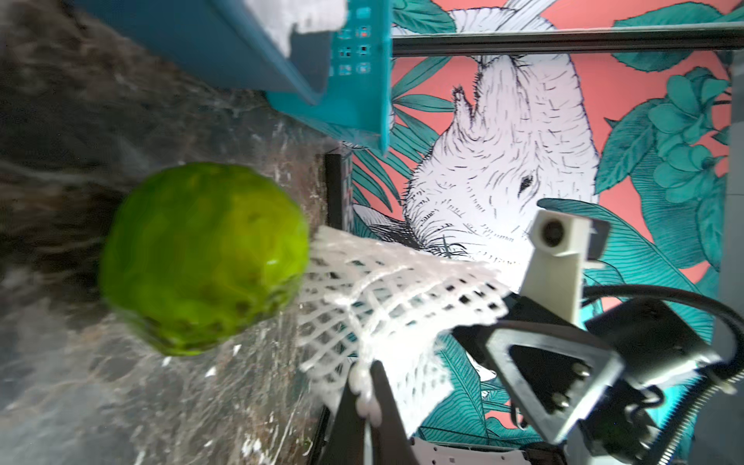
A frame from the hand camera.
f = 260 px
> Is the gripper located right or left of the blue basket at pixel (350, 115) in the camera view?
right
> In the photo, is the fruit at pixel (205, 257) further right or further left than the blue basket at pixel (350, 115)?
left
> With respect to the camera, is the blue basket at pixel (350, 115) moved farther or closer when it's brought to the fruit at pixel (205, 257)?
closer
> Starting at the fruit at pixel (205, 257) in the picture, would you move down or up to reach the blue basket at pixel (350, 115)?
up
